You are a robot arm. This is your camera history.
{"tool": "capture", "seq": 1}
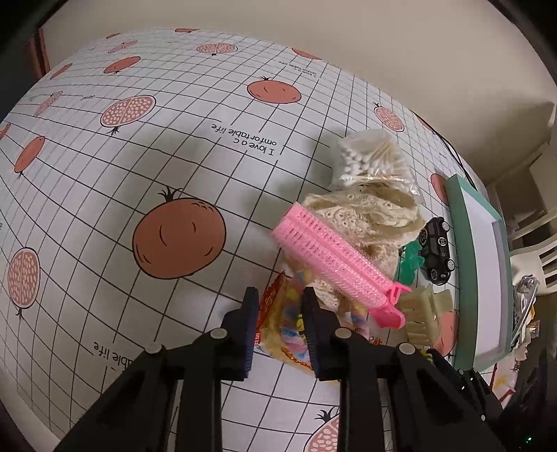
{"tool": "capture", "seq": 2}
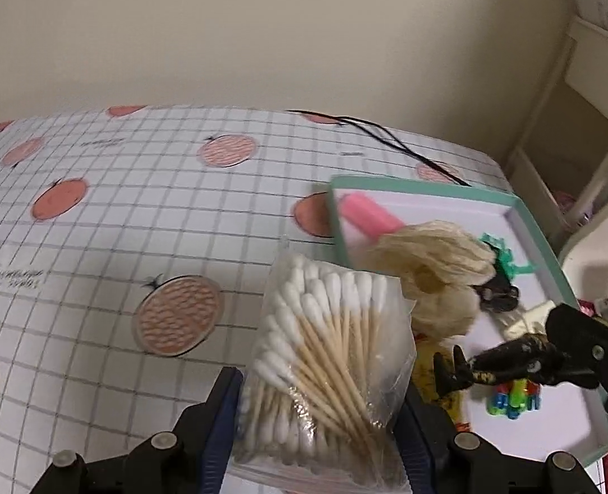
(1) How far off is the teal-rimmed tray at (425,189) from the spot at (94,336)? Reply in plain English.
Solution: approx 326 millimetres
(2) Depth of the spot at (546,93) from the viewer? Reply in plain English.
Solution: The spot at (546,93) sits about 420 millimetres away.
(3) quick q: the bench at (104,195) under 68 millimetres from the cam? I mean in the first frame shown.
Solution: No
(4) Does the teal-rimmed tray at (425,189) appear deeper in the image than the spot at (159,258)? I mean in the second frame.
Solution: Yes
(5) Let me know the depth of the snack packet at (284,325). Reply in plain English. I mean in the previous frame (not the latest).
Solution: 119 millimetres, roughly.
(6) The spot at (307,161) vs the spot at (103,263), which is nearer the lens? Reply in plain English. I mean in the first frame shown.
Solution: It looks like the spot at (103,263) is nearer.
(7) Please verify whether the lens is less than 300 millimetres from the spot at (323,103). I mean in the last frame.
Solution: No
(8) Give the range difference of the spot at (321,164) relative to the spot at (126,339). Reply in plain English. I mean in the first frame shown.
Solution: Depth difference is 89 millimetres.
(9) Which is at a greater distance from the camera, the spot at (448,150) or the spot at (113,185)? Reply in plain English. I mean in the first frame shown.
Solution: Looks like the spot at (448,150).
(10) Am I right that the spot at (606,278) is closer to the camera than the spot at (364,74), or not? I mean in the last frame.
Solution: Yes
